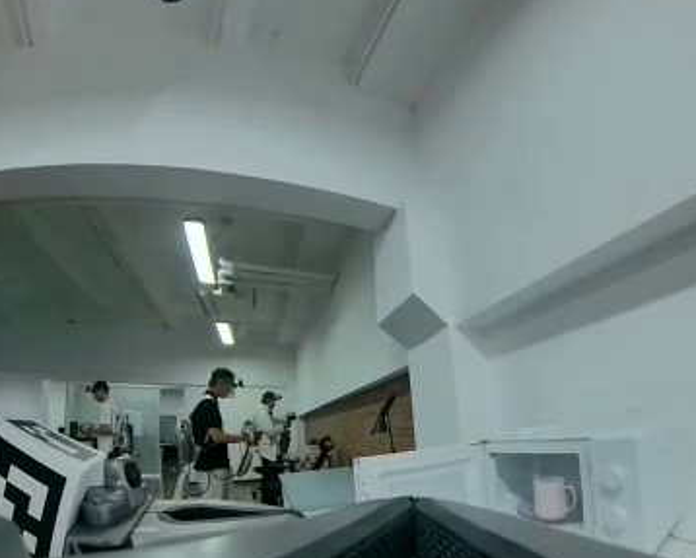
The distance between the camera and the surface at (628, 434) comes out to 0.302 m.
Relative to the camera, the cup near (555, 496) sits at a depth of 0.424 m.
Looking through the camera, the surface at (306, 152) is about 1.538 m away.
